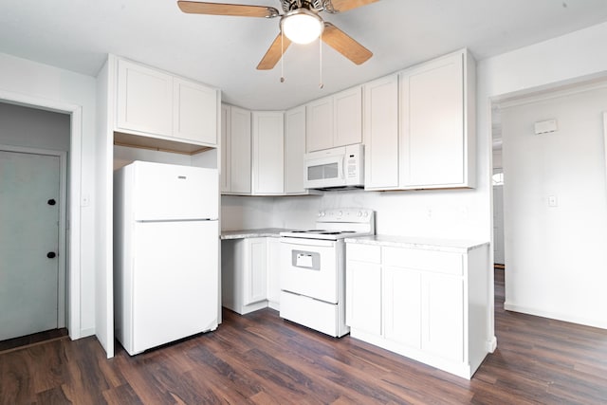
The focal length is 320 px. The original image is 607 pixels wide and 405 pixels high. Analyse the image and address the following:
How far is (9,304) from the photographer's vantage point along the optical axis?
2.93 meters

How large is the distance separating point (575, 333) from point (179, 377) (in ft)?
11.2

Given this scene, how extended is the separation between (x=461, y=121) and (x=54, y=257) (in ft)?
13.0

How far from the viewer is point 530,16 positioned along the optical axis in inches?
80.4

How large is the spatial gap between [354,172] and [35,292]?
3292 mm

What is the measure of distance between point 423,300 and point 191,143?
243cm

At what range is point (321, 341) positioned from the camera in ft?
8.98

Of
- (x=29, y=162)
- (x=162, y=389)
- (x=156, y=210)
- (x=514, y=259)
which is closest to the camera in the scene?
(x=162, y=389)

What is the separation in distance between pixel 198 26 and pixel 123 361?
98.0 inches

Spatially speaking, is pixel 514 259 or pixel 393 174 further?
pixel 514 259

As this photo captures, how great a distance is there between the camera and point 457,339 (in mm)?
2133

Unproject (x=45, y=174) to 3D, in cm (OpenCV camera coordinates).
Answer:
(-254, -27, 312)

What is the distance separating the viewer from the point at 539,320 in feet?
10.7

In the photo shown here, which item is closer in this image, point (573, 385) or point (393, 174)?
point (573, 385)

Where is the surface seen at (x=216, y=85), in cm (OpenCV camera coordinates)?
(-86, -115, 312)

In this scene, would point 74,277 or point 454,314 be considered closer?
point 454,314

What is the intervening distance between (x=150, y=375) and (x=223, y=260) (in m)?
1.57

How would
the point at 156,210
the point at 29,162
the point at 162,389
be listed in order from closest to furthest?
the point at 162,389
the point at 156,210
the point at 29,162

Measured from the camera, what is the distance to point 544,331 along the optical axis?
2.94m

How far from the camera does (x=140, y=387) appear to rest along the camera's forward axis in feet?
6.70

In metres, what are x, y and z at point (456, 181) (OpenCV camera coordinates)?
(1.19, -0.16, 2.45)

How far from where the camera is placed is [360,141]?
3.09m

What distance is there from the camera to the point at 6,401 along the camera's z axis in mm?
1901
